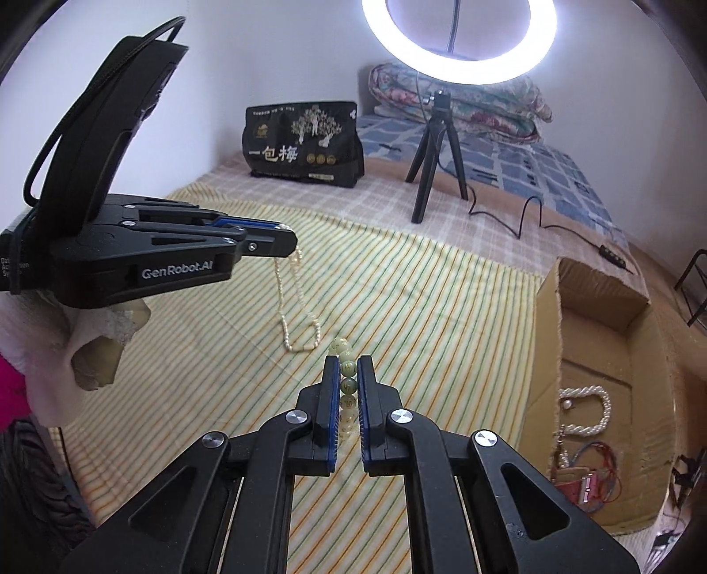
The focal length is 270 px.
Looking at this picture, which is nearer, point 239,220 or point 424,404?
point 239,220

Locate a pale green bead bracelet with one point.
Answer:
(348, 374)

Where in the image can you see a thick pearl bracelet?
(592, 409)

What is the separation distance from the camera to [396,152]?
593 millimetres

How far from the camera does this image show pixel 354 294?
10.84 inches

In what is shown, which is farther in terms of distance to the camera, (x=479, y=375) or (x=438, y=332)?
(x=438, y=332)

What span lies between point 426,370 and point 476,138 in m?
0.96

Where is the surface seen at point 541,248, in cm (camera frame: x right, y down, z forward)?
(29.4, -6.8, 33.3)

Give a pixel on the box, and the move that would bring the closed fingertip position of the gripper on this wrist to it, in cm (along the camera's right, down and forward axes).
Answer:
[545,353], offset (16.6, 1.4, 5.3)

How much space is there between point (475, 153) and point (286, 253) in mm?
764

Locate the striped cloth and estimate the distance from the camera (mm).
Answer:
[420,299], 269 mm

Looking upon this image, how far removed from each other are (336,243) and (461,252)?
0.15 meters

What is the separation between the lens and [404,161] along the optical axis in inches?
21.69

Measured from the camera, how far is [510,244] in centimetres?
33.7

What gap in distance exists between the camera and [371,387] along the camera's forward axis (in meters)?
0.09

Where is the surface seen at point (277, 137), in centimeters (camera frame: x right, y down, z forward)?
(-13.0, -28.7, 42.9)

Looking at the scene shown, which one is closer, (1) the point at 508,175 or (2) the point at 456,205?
(2) the point at 456,205

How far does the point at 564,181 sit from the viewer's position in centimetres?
62.3

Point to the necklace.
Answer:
[294,309]

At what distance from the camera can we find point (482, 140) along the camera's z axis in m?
0.80

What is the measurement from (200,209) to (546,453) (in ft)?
0.86

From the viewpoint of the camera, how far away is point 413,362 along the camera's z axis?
22.1cm
